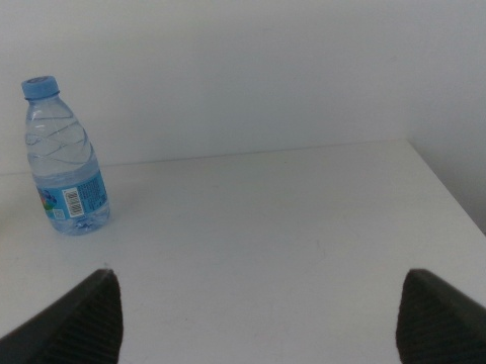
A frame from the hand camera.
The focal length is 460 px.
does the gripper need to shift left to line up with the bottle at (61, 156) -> Yes.
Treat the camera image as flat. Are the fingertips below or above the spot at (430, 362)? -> Above.
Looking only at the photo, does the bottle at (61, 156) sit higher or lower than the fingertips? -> Higher.
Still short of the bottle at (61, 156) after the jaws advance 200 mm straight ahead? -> Yes.
